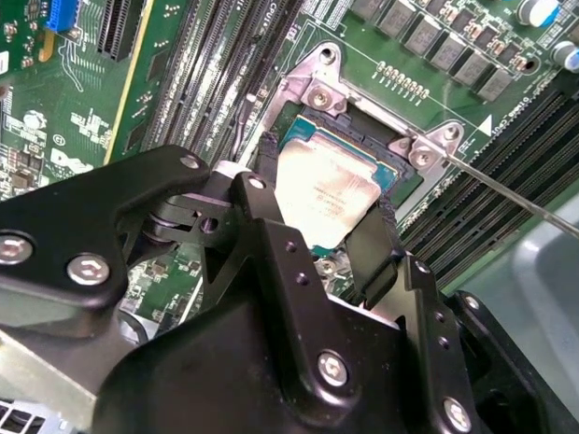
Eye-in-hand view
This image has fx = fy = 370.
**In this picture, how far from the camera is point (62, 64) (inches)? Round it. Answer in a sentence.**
The camera is separated from point (62, 64) by 6 in.

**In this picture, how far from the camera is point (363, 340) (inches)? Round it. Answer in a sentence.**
The camera is separated from point (363, 340) by 3 in.

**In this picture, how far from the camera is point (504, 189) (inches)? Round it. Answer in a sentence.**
The camera is separated from point (504, 189) by 4 in.

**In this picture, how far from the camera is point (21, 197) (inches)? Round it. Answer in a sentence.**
The camera is separated from point (21, 197) by 3 in.

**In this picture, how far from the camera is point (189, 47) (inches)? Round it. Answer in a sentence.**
The camera is separated from point (189, 47) by 5 in.

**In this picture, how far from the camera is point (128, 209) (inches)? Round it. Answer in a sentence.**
The camera is separated from point (128, 209) by 3 in.

